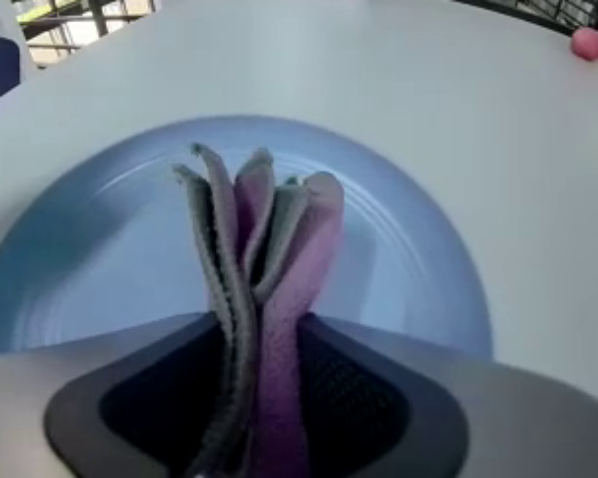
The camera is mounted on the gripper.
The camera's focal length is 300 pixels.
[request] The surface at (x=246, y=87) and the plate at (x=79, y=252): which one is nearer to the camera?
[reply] The plate at (x=79, y=252) is closer to the camera.
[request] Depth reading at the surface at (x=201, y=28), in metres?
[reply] Roughly 0.403 meters from the viewpoint.
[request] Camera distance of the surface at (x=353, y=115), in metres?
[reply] The camera is 0.274 meters from the surface at (x=353, y=115).
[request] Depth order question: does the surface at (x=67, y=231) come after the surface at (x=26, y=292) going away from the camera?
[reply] Yes.
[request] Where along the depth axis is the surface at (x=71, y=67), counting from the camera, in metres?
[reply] Somewhere near 0.323 meters.
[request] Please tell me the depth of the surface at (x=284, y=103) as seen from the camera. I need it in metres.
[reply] Close to 0.279 meters.
